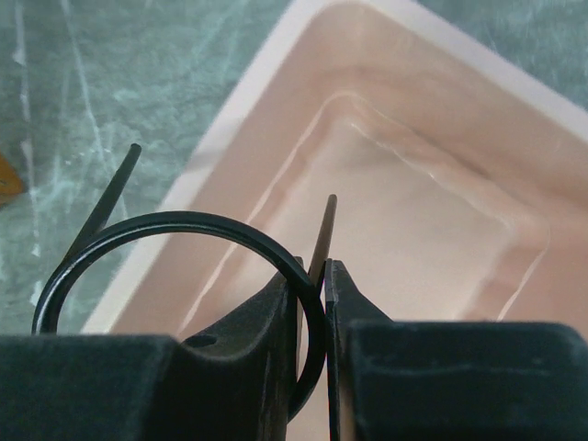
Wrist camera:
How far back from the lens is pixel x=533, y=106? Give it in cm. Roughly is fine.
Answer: The depth is 17 centimetres.
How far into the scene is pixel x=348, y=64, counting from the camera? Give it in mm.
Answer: 231 millimetres or so.
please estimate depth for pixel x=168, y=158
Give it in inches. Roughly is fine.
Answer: That's 13 inches.
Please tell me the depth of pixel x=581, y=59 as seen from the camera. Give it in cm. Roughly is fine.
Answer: 29 centimetres or so.
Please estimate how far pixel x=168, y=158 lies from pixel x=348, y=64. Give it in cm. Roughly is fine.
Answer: Somewhere around 17 centimetres.
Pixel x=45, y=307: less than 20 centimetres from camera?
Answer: Yes
